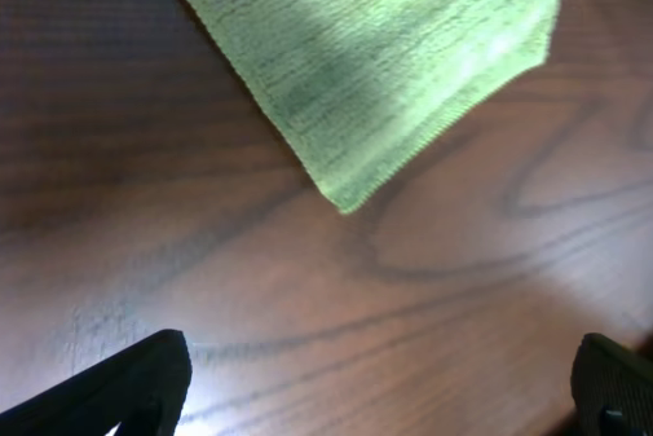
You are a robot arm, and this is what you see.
Input: Calculate the gripper-frame translation, excluding approach, that aligns the gripper with the green cloth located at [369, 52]. Roughly is fine. Use a full sentence.
Output: Relative to where the gripper currently aims, the green cloth lies 0 cm left and 5 cm up.
Input: Find the distance between the green cloth and the camera. Roughly is fine. Use a full sentence.
Output: The range from the camera to the green cloth is 18 cm.
